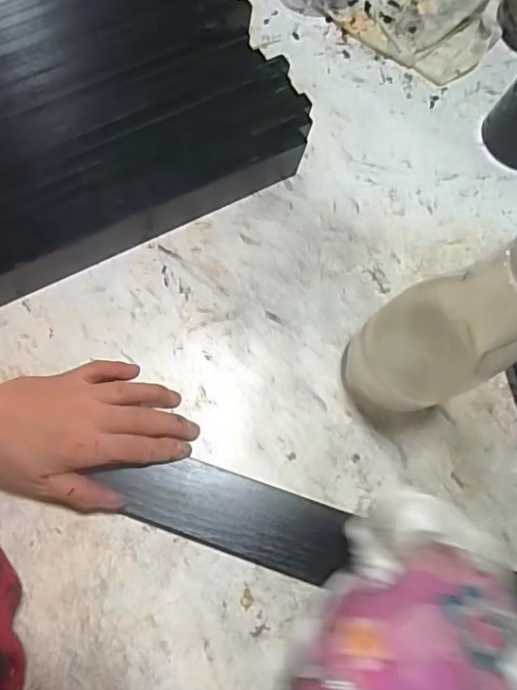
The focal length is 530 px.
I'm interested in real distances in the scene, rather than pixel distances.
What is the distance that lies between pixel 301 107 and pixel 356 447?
11.38 inches

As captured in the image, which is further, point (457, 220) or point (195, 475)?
point (457, 220)

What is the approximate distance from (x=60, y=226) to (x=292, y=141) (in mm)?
208

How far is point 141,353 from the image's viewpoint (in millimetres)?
433

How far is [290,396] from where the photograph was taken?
444 mm

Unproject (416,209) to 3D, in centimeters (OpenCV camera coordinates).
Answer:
(13.8, -12.9, 51.0)

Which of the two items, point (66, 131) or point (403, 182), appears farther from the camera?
point (403, 182)

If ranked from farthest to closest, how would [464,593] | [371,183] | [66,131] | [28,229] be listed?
[371,183] → [66,131] → [28,229] → [464,593]

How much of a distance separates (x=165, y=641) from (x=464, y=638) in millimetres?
189

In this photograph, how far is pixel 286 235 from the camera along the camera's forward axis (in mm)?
479

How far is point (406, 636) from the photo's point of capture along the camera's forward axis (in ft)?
1.077

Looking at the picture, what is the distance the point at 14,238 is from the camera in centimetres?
38.4

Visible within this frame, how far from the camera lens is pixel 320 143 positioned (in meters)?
0.511

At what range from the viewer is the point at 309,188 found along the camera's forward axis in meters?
0.495

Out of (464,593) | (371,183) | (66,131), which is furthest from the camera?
(371,183)

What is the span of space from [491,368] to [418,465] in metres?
0.127

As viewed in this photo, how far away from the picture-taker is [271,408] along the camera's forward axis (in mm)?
441

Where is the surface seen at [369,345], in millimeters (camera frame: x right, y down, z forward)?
(76, -4, 414)

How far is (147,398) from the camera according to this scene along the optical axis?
403 millimetres

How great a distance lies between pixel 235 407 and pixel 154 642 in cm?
17.2

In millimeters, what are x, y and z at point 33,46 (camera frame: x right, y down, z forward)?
(-211, -281, 445)

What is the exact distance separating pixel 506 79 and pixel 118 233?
1.423ft
